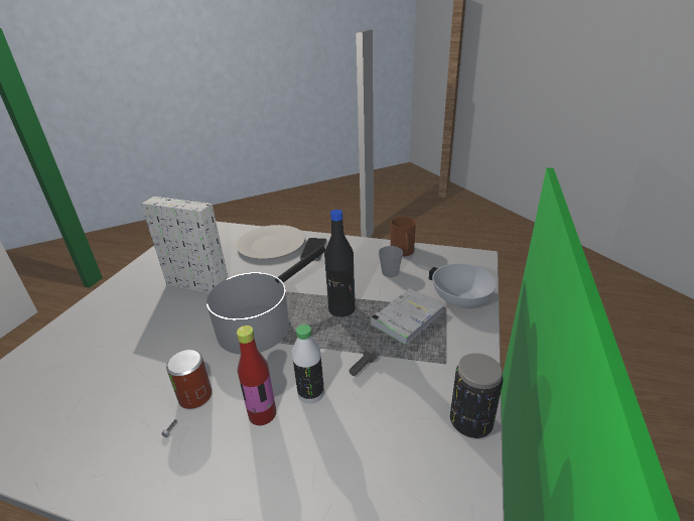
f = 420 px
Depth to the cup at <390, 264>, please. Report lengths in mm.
1276

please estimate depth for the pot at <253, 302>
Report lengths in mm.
1199

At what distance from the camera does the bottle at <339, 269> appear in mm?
1074

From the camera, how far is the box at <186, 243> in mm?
1190

